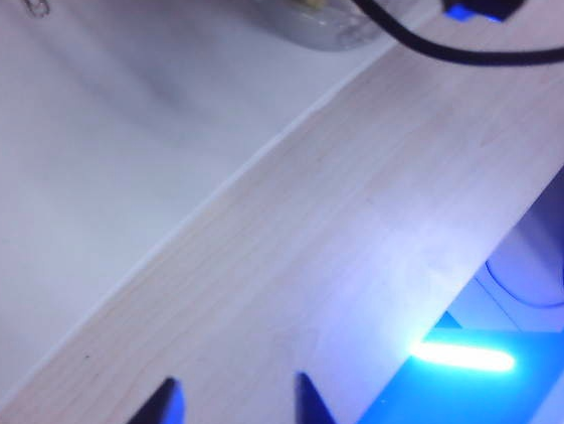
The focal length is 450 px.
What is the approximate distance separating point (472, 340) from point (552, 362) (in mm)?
314

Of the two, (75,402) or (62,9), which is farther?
(75,402)

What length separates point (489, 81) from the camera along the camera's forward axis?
33.3 centimetres

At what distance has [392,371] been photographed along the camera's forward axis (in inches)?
11.29

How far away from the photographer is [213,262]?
0.263m

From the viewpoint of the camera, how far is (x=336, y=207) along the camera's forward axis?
0.942 ft

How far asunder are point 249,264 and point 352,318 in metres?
0.073

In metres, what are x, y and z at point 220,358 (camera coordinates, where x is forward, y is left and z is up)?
(0.259, 0.035, -0.082)

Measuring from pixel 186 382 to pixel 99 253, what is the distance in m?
0.100

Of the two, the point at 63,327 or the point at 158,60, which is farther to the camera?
the point at 158,60

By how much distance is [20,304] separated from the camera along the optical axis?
182 mm

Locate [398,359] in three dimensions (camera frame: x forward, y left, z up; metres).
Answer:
(0.289, -0.073, -0.092)

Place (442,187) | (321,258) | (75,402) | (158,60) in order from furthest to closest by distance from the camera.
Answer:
(442,187), (321,258), (75,402), (158,60)

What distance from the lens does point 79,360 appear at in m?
0.240

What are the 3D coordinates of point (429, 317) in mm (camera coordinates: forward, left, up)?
(298, -96, -69)

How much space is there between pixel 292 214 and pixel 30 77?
6.00 inches

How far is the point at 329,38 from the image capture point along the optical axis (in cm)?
22.9

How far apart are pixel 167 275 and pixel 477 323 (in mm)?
1089

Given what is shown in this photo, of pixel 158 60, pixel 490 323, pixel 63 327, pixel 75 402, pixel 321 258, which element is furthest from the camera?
pixel 490 323

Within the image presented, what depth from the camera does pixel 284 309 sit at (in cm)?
27.1

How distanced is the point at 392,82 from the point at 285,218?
12.1 cm

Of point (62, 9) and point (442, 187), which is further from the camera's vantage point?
point (442, 187)

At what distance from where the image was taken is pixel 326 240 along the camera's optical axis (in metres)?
0.283
